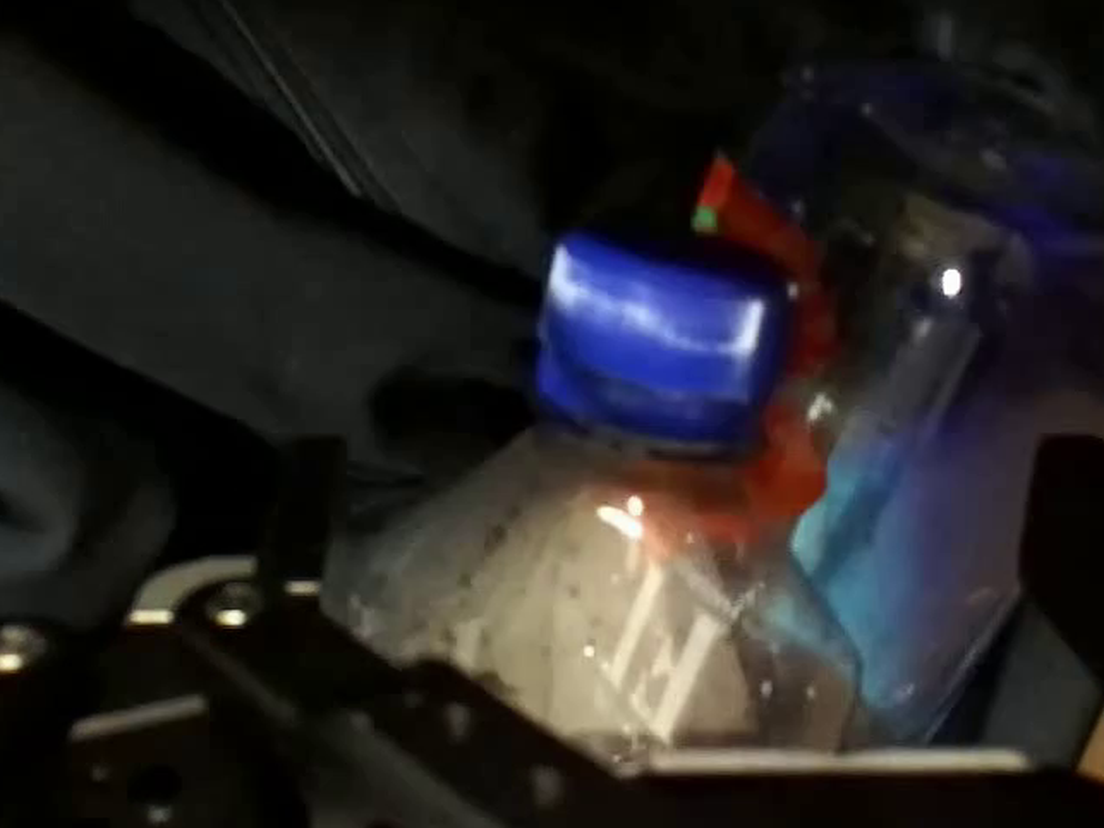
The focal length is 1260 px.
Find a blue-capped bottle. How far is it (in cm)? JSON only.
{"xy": [589, 576], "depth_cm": 15.8}
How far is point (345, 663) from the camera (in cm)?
10.5
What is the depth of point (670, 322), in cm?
15.6
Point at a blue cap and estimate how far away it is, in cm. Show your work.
Location: (667, 315)
Endpoints: (539, 330), (784, 349)
Span in pixels = sqrt((784 - 539)^2 + (349 - 330)^2) = 246 px
Physical span ≈ 3.1 cm
Distance from the camera = focal length * physical span / span in pixels = 1260 * 3.1 / 246 = 15.9 cm
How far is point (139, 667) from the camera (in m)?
0.114
